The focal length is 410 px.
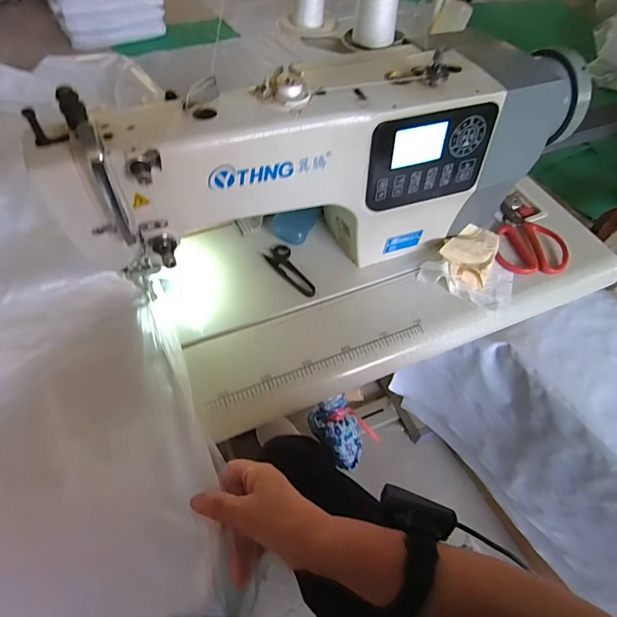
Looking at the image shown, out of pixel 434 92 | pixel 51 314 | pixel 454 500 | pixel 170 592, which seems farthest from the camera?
pixel 454 500

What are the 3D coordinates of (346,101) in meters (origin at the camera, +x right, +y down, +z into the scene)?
(0.037, -0.202, 0.399)

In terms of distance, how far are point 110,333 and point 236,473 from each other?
0.765 ft

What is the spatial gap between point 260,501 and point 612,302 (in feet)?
2.690

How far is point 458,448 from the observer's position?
1.001m

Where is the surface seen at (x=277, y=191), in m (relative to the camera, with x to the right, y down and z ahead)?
(-0.031, -0.119, 0.419)

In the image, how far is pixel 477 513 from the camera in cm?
109.0

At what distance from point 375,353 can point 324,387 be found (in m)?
0.077

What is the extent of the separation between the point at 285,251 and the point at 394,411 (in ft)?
2.622

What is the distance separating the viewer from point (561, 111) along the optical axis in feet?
1.629

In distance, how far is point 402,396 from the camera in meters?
1.063

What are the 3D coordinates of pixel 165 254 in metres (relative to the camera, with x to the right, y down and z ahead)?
(-0.141, -0.054, 0.405)

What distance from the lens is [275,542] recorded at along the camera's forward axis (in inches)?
14.01

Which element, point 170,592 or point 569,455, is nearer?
point 170,592

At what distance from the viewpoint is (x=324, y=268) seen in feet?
1.868

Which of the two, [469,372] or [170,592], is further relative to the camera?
[469,372]

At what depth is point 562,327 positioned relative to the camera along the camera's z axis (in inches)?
31.51

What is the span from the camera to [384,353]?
1.659 ft

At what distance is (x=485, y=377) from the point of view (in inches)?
33.28

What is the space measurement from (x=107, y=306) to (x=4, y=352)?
11.3cm

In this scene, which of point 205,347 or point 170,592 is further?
point 205,347

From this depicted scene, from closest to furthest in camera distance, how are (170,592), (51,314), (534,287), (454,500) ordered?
(170,592), (51,314), (534,287), (454,500)

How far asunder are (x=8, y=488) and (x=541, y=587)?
48.2 cm
